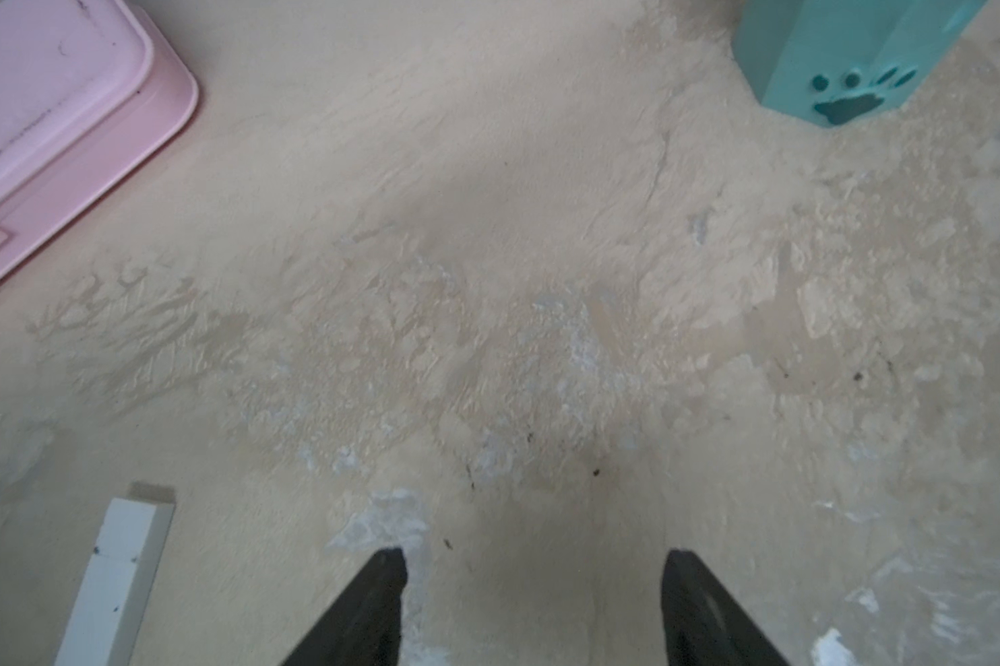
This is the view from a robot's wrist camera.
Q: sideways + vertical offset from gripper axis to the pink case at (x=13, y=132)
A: left 0.198 m, then up 0.071 m
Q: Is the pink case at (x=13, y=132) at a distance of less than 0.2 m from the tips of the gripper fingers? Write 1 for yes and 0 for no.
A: 0
